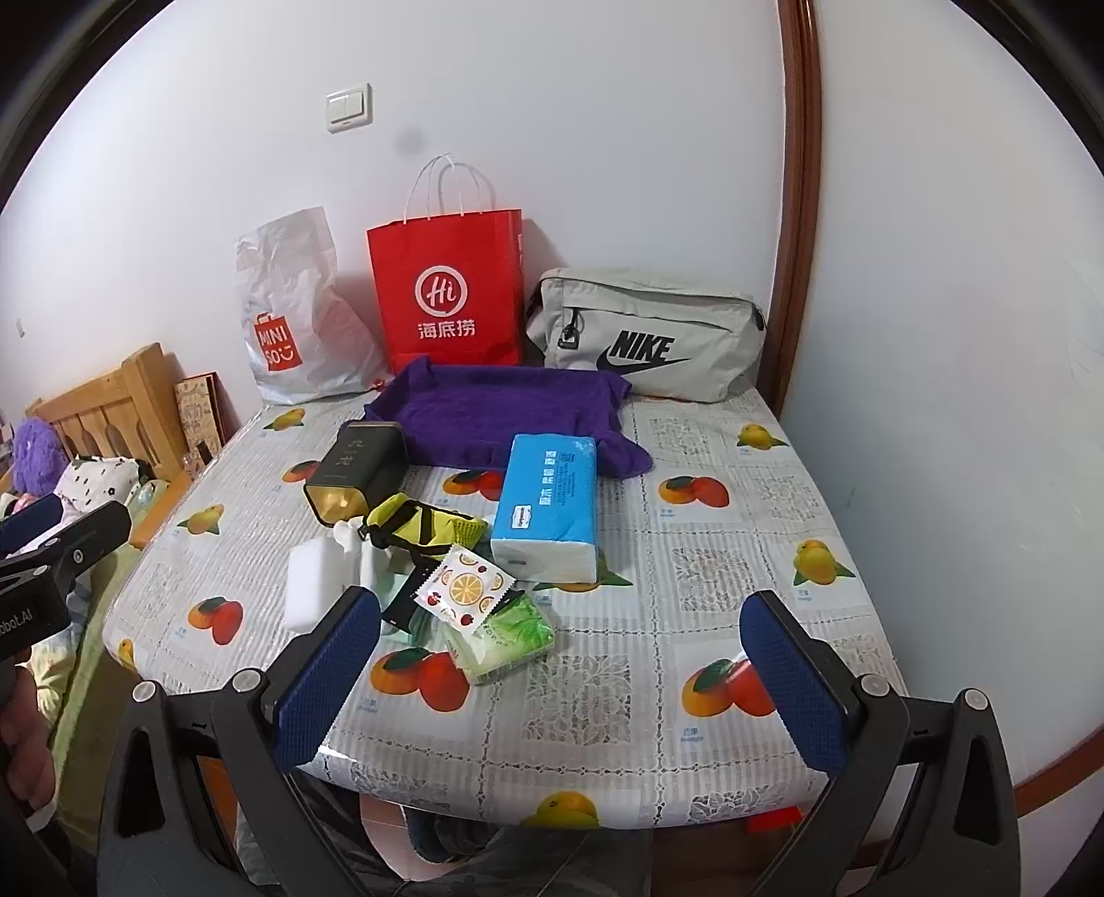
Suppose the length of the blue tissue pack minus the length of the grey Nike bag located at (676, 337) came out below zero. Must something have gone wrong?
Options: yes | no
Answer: no
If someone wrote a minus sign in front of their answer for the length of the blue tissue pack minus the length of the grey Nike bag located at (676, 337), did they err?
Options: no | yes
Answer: no
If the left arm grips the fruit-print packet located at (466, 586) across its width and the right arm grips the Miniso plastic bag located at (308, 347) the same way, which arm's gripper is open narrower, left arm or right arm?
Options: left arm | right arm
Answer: left arm
